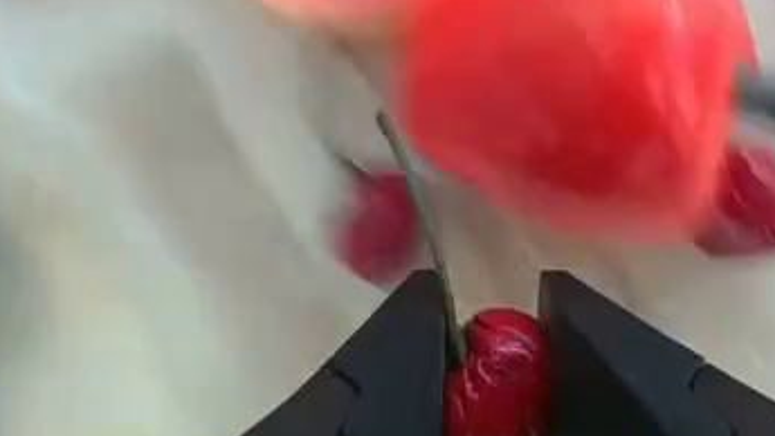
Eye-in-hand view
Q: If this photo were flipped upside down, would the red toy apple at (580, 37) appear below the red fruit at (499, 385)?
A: Yes.
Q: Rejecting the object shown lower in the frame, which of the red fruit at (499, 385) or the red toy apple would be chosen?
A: The red toy apple.
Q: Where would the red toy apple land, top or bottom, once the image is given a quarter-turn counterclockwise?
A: Top.
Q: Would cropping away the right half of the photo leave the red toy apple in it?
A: No.
